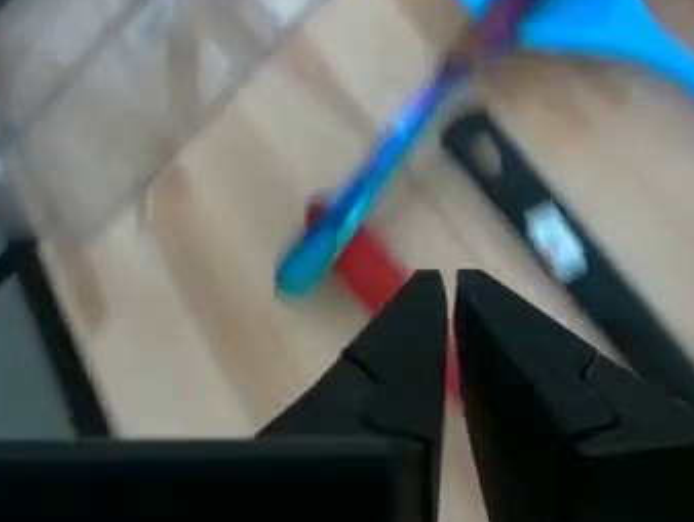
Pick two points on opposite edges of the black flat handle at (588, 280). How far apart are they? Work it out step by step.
Physical size ~ 1.9 cm
Opposite edges: (571, 295), (610, 263)
Size in pixels = sqrt((610 - 571)**2 + (295 - 263)**2) = 50 px
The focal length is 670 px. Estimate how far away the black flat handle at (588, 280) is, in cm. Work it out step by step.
Depth = focal length * physical size / size in pixels = 670 * 1.9 / 50 = 25.5 cm
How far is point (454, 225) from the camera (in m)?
0.277
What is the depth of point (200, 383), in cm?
30.4
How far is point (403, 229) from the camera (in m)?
0.285
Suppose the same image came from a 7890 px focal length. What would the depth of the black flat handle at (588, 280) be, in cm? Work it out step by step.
Depth = focal length * physical size / size in pixels = 7890 * 1.9 / 50 = 299.8 cm
